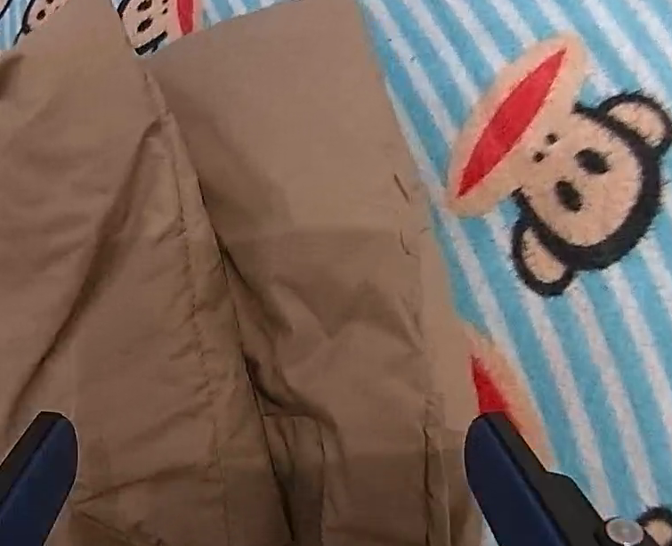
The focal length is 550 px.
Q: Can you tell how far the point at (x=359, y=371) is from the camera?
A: Its depth is about 12.9cm.
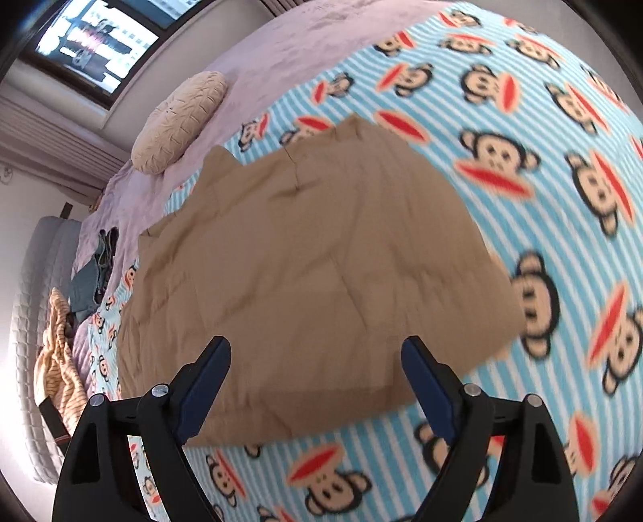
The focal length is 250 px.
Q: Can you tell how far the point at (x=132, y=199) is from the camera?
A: Its depth is about 68.5cm.
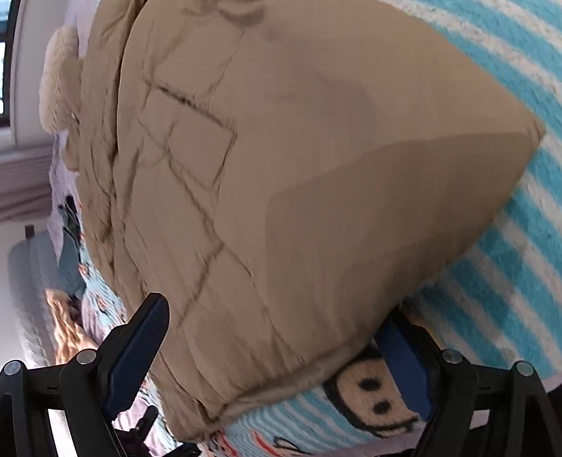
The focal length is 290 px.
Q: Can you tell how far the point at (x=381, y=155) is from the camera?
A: Its depth is about 7.6cm.
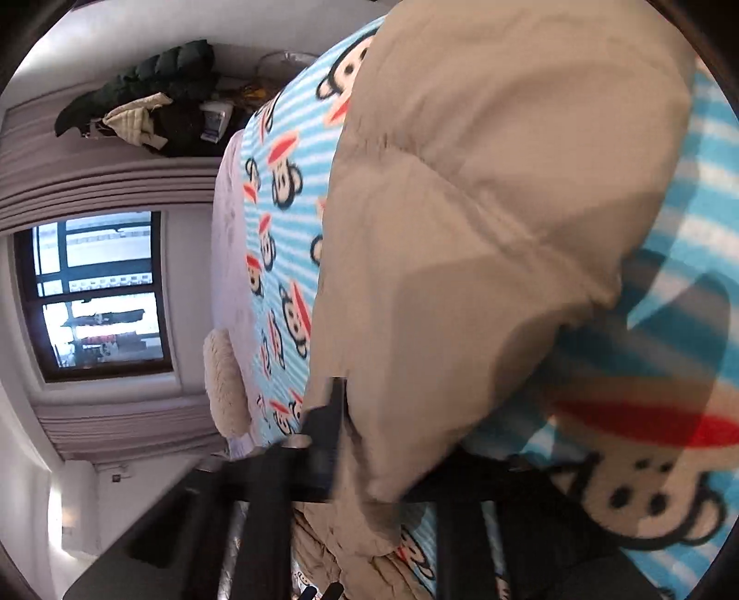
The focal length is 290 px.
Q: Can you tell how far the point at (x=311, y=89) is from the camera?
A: Its depth is about 15.4cm.
